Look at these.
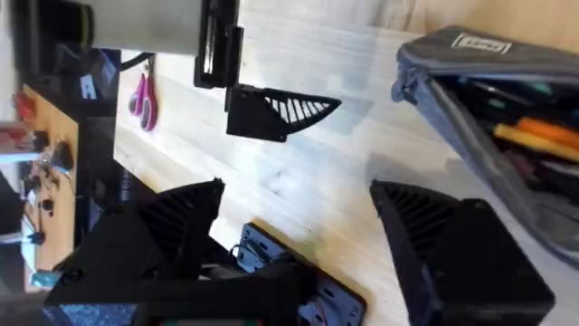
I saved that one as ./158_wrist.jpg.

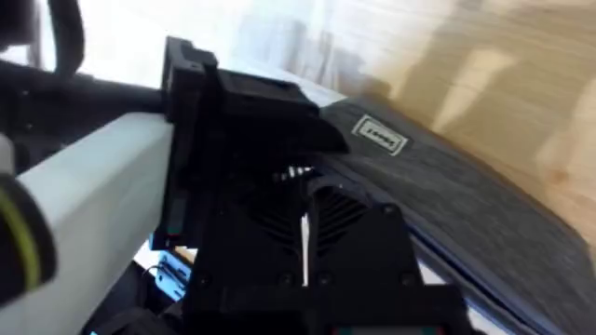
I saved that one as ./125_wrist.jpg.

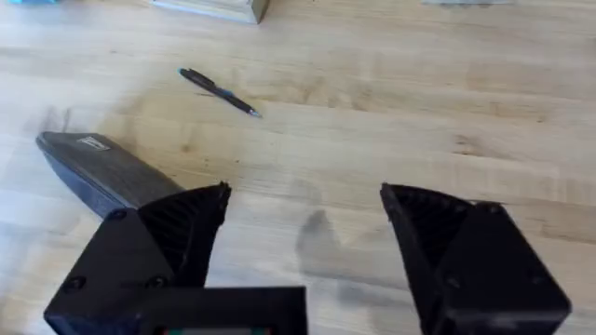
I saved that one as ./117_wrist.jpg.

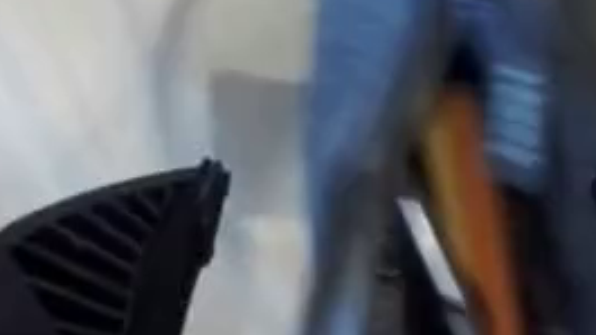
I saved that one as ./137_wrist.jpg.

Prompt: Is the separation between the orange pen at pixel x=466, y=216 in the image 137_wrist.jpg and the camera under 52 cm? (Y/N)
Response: Y

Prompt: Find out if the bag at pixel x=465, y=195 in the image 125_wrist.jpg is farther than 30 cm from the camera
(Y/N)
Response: N

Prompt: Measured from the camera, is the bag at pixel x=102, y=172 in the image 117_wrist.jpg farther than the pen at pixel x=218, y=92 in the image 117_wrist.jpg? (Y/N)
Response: N

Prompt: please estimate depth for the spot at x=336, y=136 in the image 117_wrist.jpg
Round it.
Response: 47 cm

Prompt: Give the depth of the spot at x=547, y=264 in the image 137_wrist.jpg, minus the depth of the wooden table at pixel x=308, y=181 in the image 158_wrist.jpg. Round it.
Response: -17 cm

